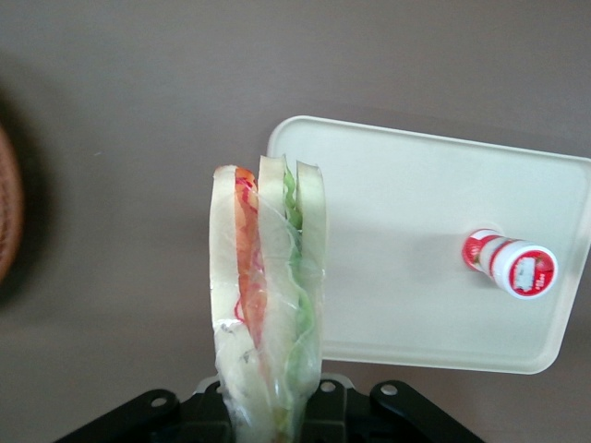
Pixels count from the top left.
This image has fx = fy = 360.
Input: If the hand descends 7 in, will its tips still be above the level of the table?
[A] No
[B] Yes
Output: B
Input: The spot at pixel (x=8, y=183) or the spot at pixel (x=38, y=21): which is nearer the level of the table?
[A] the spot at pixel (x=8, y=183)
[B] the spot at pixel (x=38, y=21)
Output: B
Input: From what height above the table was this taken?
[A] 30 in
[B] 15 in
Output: B
